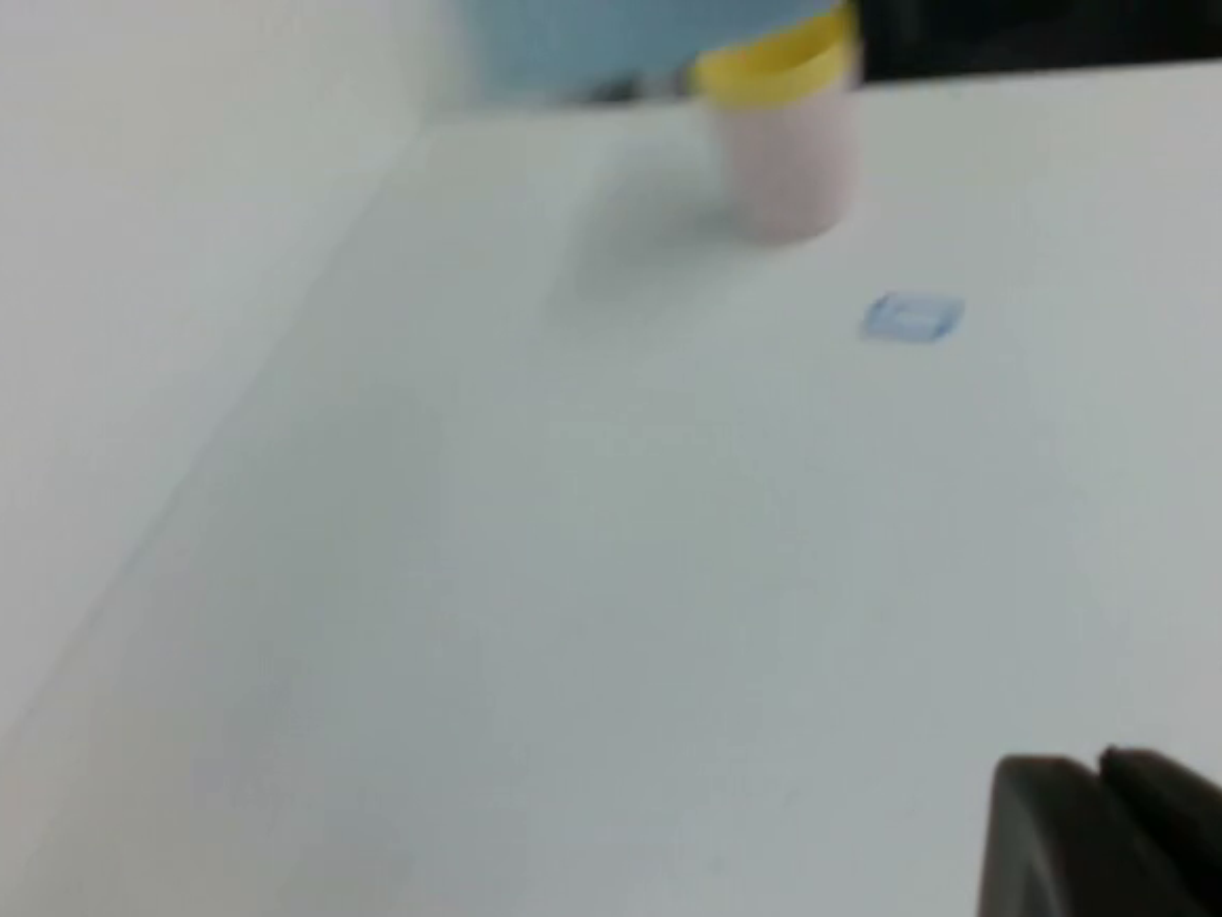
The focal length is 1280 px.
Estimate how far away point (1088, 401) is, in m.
0.56
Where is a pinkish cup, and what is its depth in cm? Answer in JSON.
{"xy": [778, 89], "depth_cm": 61.1}
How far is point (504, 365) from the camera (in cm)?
69.2
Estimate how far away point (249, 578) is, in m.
0.63
